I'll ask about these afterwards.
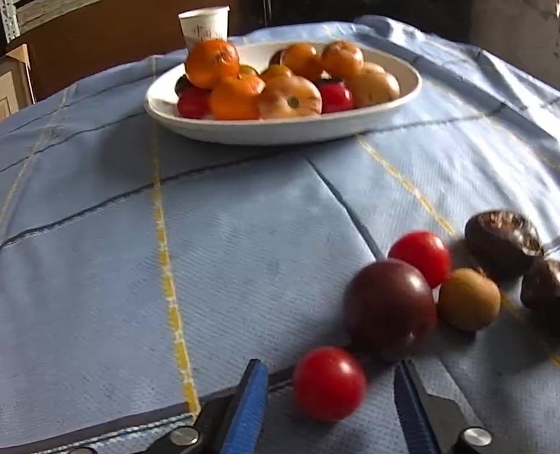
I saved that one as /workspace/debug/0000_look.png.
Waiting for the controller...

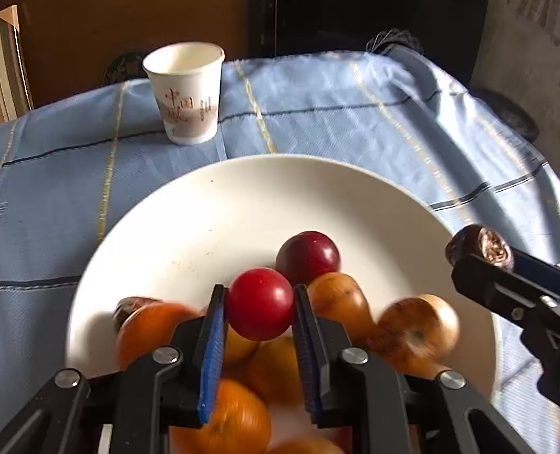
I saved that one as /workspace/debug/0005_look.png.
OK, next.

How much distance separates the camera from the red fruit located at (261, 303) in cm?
10.8
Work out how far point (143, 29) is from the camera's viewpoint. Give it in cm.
83.8
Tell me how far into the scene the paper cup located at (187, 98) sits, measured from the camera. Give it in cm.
25.4
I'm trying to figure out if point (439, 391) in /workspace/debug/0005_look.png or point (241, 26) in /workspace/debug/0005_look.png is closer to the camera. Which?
point (439, 391) in /workspace/debug/0005_look.png
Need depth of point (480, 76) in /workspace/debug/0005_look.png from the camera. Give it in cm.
120.5
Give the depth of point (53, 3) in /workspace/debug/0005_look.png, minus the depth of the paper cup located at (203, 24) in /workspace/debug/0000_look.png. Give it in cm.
21.1
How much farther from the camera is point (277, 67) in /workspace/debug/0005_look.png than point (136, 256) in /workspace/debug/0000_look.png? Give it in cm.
19.1
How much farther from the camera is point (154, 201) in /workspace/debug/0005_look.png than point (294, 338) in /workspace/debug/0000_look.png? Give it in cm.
5.6
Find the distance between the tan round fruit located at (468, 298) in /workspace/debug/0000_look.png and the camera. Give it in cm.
13.2
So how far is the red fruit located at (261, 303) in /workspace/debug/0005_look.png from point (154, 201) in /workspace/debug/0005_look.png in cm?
13.1
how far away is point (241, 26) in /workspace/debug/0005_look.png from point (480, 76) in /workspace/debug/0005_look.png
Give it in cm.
112.7
